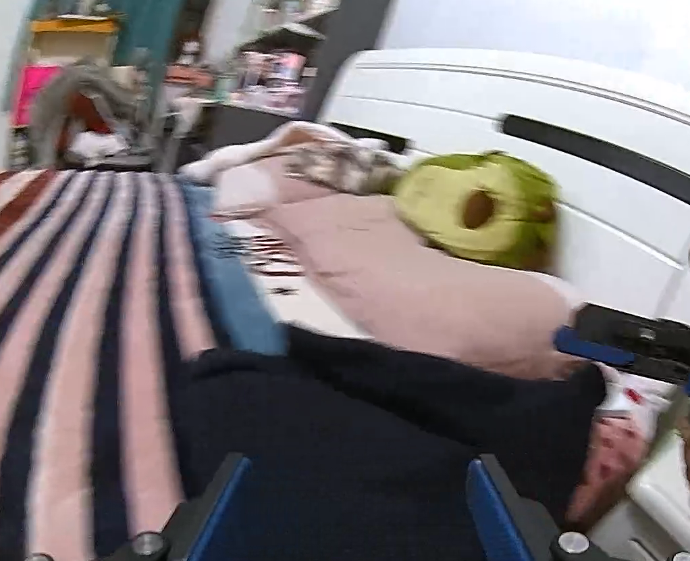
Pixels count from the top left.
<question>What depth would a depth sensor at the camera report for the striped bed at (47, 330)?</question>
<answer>0.365 m</answer>
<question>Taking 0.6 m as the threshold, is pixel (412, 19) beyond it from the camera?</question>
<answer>Yes</answer>
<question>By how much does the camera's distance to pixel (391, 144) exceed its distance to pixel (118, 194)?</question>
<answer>0.264 m</answer>
